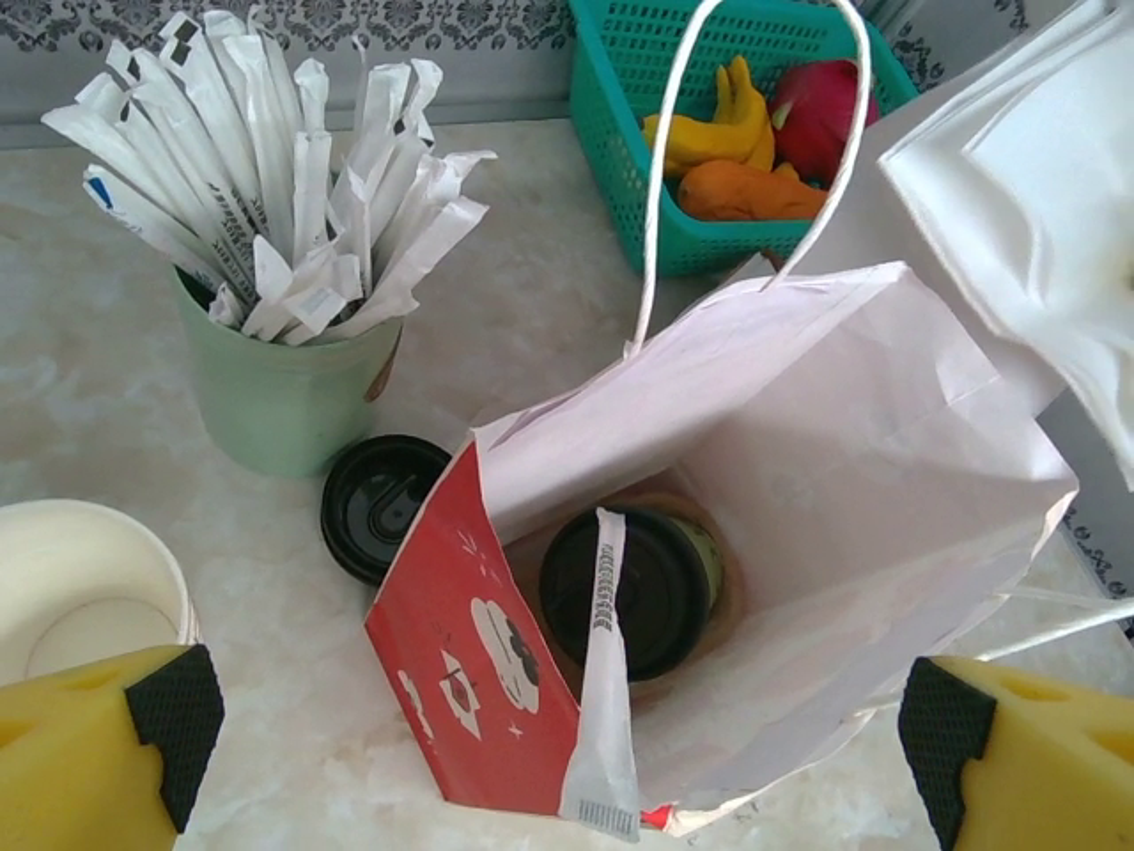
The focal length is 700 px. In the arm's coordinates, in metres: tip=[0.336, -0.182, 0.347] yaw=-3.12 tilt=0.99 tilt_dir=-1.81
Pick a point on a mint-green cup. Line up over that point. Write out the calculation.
Mint-green cup: pixel (280, 406)
Spot straight below the gripper: (333, 764)
Offset right in the image ≈ -0.057 m
Offset up in the image ≈ 0.154 m
Image right, in the arm's axes = (cos(yaw), sin(yaw)) = (cos(-3.12), sin(-3.12)) = (-1.000, -0.022)
Image up, in the arm's axes = (-sin(yaw), cos(yaw)) = (0.022, -1.000)
Move = offset right * image right + offset up * image up = -0.057 * (-1.000, -0.022) + 0.154 * (0.022, -1.000) = (0.060, -0.153) m
Target = tip + move = (0.336, -0.182) + (0.060, -0.153) = (0.396, -0.335) m
Length of the move = sqrt(0.060^2 + (-0.153)^2) = 0.164 m
Lined up already (within 0.02 m)? 0.164 >= 0.02, so no
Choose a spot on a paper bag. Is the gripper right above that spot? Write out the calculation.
Paper bag: pixel (879, 483)
Spot straight below the gripper: (333, 764)
Offset right in the image ≈ 0.215 m
Offset up in the image ≈ 0.117 m
Image right, in the arm's axes = (cos(yaw), sin(yaw)) = (cos(-3.12), sin(-3.12)) = (-1.000, -0.022)
Image up, in the arm's axes = (-sin(yaw), cos(yaw)) = (0.022, -1.000)
Move = offset right * image right + offset up * image up = 0.215 * (-1.000, -0.022) + 0.117 * (0.022, -1.000) = (-0.212, -0.122) m
Target = tip + move = (0.336, -0.182) + (-0.212, -0.122) = (0.124, -0.304) m
Length of the move = sqrt((-0.212)^2 + (-0.122)^2) = 0.245 m
Lined up (within 0.02 m)? 0.245 >= 0.02, so no
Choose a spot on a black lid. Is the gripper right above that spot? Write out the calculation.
Black lid: pixel (383, 477)
Spot straight below the gripper: (333, 764)
Offset right in the image ≈ 0.005 m
Offset up in the image ≈ 0.158 m
Image right, in the arm's axes = (cos(yaw), sin(yaw)) = (cos(-3.12), sin(-3.12)) = (-1.000, -0.022)
Image up, in the arm's axes = (-sin(yaw), cos(yaw)) = (0.022, -1.000)
Move = offset right * image right + offset up * image up = 0.005 * (-1.000, -0.022) + 0.158 * (0.022, -1.000) = (-0.002, -0.158) m
Target = tip + move = (0.336, -0.182) + (-0.002, -0.158) = (0.334, -0.340) m
Length of the move = sqrt((-0.002)^2 + (-0.158)^2) = 0.158 m
Lined up (within 0.02 m)? 0.158 >= 0.02, so no
